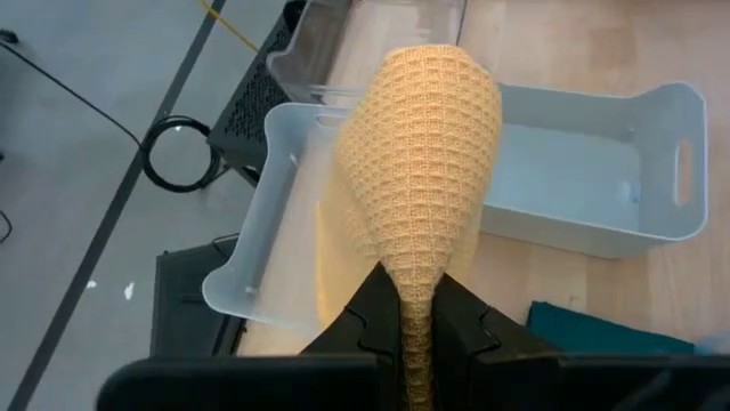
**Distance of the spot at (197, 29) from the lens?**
~183.7 centimetres

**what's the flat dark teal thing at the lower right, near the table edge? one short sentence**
It looks like a folded piece of teal cloth.

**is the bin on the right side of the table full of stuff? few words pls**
No, it's empty.

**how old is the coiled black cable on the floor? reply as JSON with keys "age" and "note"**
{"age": null, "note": "can't tell the cable's age from a photo"}

